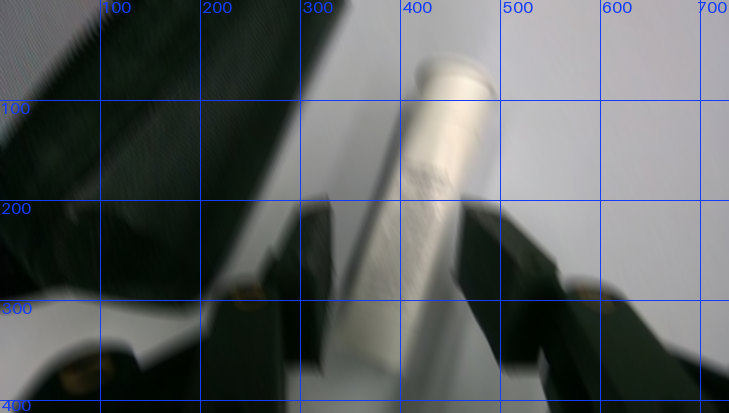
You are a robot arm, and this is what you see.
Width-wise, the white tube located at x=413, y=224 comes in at 0.019 meters.
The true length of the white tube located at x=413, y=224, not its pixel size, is 0.090 meters.
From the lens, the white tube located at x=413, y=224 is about 0.103 meters away.
